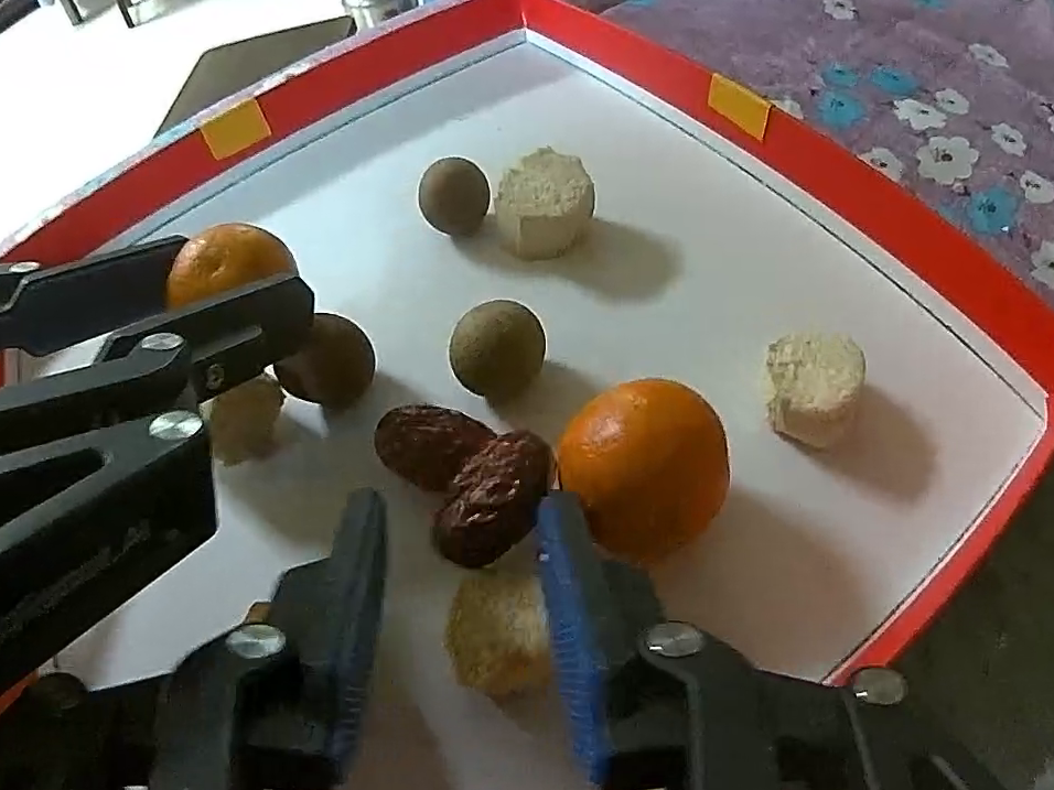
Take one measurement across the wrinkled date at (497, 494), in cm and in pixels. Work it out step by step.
Actual size ≈ 2.9 cm
Edges: (460, 565), (530, 433)
Size in the image = sqrt((530 - 460)^2 + (565 - 433)^2) = 149 px
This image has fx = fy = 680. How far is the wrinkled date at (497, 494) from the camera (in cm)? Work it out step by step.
Distance = focal length * actual size / size in the image = 680 * 2.9 / 149 = 13.2 cm
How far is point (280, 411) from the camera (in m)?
0.174
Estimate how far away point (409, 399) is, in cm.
17.7
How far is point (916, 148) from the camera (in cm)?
20.3
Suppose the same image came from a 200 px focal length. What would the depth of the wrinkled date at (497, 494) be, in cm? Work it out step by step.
Distance = focal length * actual size / size in the image = 200 * 2.9 / 149 = 3.9 cm
